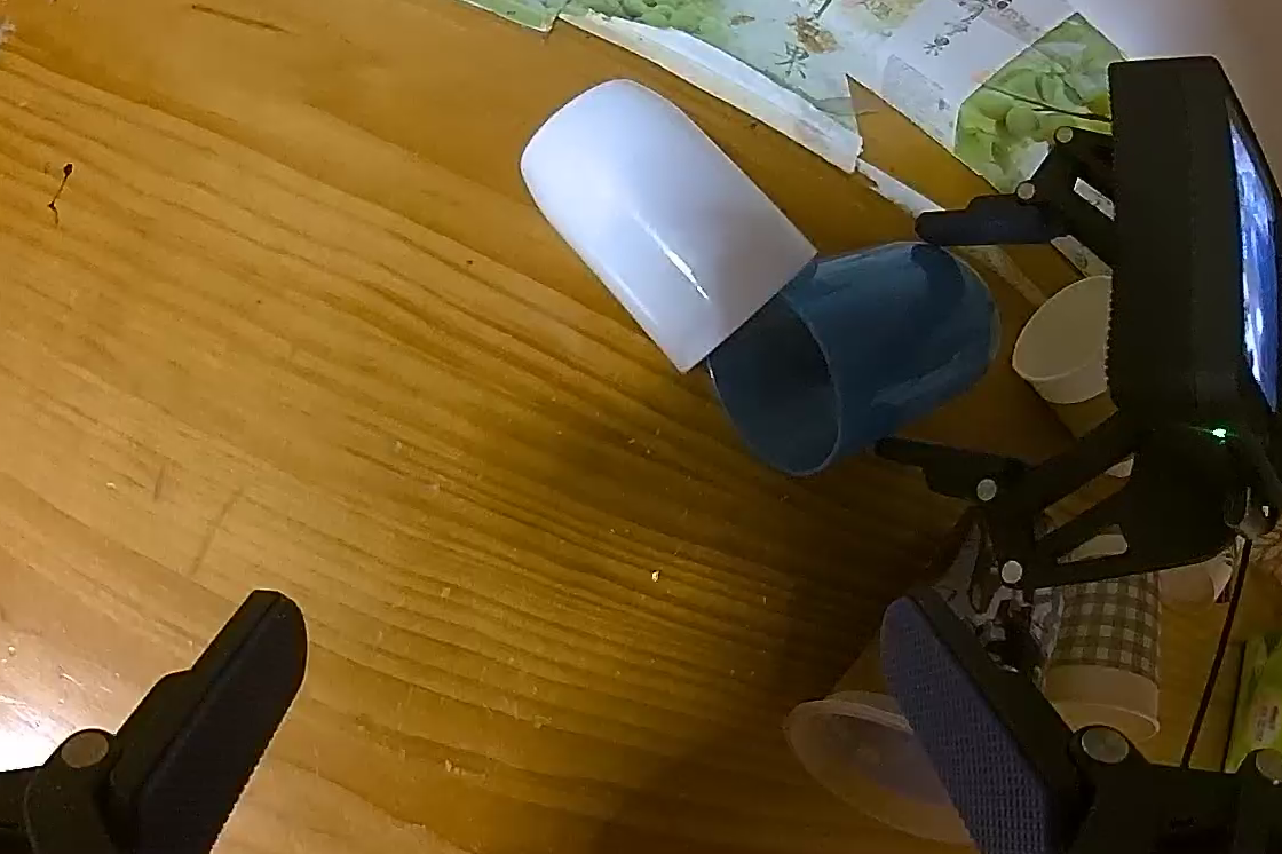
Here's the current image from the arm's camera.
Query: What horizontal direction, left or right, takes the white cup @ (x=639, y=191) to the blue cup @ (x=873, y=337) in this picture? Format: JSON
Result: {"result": "right"}
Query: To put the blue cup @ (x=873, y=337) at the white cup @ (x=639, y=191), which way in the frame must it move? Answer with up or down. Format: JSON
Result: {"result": "up"}
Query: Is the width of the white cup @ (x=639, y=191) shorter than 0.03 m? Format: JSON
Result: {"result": false}
